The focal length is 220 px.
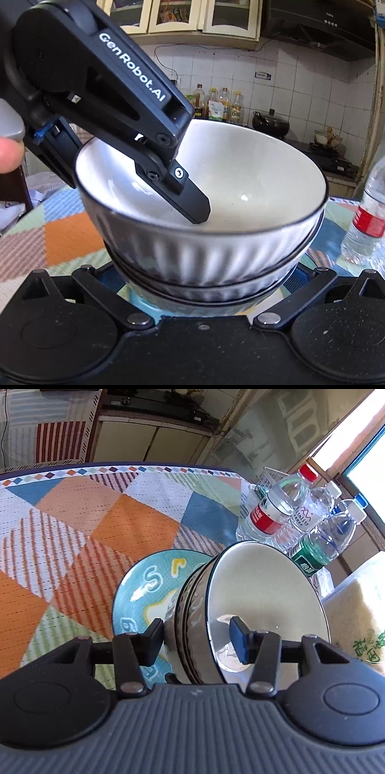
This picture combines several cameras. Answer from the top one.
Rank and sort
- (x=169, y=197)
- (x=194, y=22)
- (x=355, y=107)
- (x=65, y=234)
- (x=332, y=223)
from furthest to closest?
(x=355, y=107)
(x=194, y=22)
(x=332, y=223)
(x=65, y=234)
(x=169, y=197)

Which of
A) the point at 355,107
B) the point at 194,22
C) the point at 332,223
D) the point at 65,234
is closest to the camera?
the point at 65,234

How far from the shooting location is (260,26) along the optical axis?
1.008 meters

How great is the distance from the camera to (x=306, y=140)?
1.492 meters

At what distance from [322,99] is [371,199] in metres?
1.489

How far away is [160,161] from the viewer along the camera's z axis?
97 mm

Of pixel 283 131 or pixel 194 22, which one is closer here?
pixel 194 22

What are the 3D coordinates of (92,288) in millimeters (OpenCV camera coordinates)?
(-38, 35, 71)

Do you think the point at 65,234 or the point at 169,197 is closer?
the point at 169,197

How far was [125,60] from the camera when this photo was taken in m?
0.065

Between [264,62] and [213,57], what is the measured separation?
369 mm

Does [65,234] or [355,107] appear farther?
[355,107]

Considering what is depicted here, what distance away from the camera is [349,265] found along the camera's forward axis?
277mm

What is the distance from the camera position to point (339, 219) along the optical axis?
41.0cm

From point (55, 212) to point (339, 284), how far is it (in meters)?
0.445

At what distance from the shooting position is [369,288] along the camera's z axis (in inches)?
2.51

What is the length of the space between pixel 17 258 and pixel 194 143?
1.034 ft

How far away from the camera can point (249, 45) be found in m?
1.203

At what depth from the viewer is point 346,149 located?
1.313 m

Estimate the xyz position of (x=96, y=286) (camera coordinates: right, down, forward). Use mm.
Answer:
(-37, 35, 73)

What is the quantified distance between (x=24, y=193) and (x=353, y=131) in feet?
6.726

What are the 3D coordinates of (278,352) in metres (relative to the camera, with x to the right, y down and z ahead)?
(0.021, 0.039, 0.041)

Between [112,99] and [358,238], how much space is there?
14.50 inches
